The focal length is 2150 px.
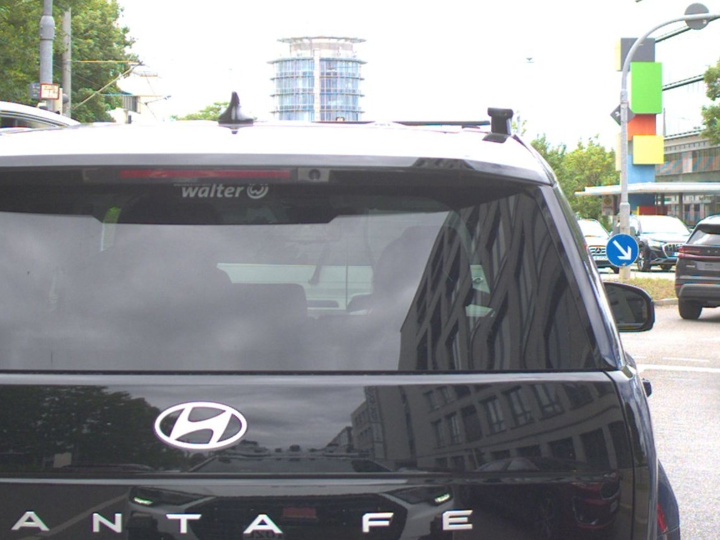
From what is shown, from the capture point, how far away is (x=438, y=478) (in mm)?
3824

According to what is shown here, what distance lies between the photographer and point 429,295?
4000 millimetres

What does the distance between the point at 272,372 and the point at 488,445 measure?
411mm

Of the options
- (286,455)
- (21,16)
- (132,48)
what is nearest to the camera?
(286,455)

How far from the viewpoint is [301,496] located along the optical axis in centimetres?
376

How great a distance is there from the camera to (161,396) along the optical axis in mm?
3827

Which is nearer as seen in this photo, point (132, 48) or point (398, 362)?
point (398, 362)

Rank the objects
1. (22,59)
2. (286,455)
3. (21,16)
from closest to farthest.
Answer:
(286,455) → (21,16) → (22,59)

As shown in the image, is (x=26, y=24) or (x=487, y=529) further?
(x=26, y=24)

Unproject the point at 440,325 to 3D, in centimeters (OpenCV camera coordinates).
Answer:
(16, 11, 440)

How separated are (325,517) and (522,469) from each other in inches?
14.1

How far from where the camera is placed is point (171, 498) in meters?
3.76

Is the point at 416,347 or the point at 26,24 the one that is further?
the point at 26,24

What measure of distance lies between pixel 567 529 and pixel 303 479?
1.70ft

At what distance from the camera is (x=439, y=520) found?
3.78 m

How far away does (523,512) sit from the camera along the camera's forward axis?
379 centimetres

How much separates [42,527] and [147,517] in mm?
185

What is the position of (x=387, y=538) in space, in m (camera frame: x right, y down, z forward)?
(0.05, 0.47, 3.80)

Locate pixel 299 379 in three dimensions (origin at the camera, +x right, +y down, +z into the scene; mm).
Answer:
(-110, 199, 3942)

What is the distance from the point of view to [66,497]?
3.74 meters

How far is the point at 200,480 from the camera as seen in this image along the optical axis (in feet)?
12.3

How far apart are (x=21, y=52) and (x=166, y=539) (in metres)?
58.8

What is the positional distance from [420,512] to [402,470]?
0.08m
